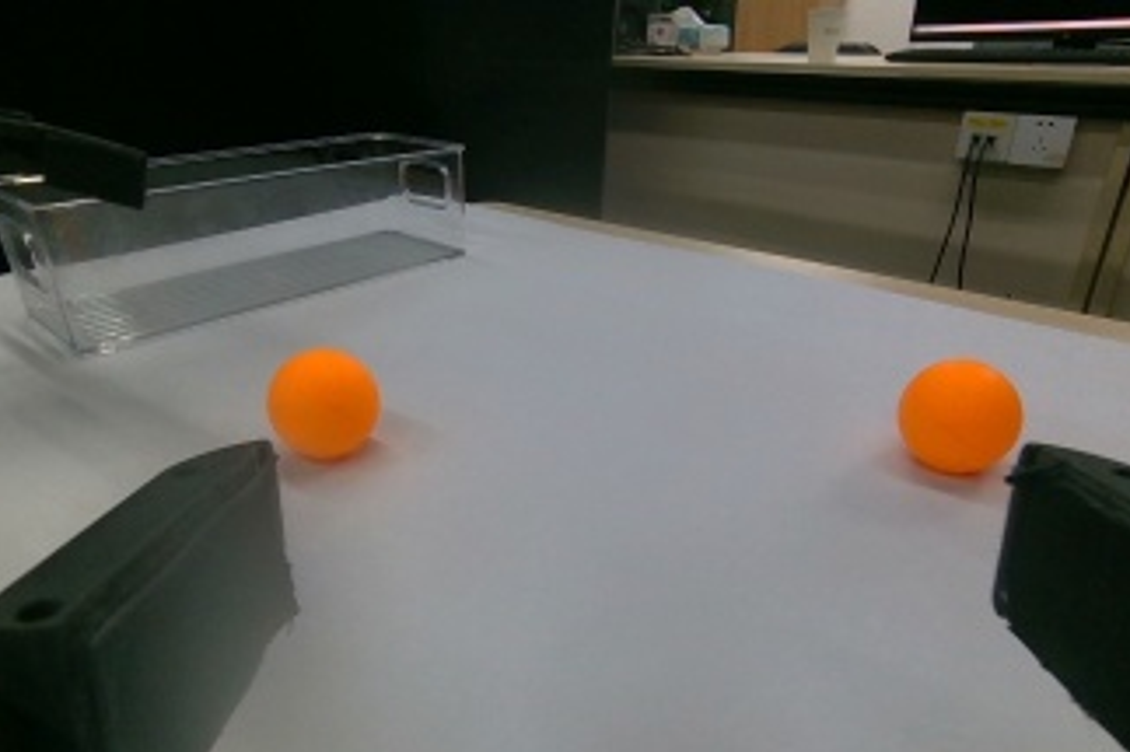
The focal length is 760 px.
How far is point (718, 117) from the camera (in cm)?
166.8
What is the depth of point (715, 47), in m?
2.091
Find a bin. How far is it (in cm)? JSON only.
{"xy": [222, 239], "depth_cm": 39.7}
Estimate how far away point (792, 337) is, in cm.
38.7
